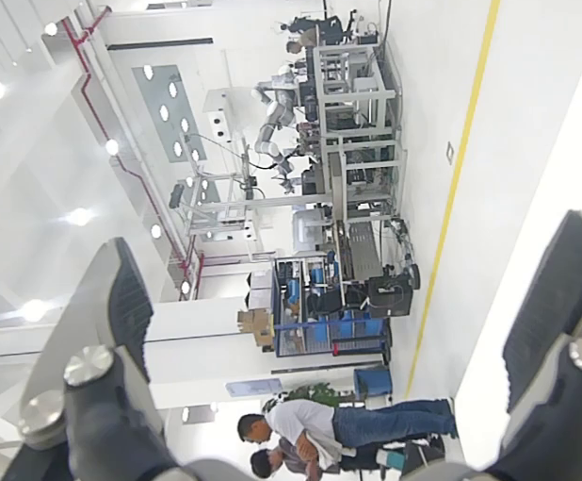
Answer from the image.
Q: camera to the spot at pixel x=513, y=143 distance pls
Options: 0.94 metres | 3.20 metres | 0.51 metres | 1.74 metres
A: 1.74 metres
Q: Give me the difference in range between the spot at pixel x=303, y=345 and the spot at pixel x=517, y=115, the first being farther.
Options: 1.71 metres | 3.22 metres
A: 3.22 metres
Q: What depth would a depth sensor at the camera report for the spot at pixel x=216, y=433?
Options: 3.13 metres | 6.01 metres
A: 6.01 metres
Q: When you look at this picture and think about how far things are from the camera, which would you say is nearer, the spot at pixel x=238, y=38 or the spot at pixel x=418, y=30?
Options: the spot at pixel x=238, y=38 | the spot at pixel x=418, y=30
A: the spot at pixel x=418, y=30
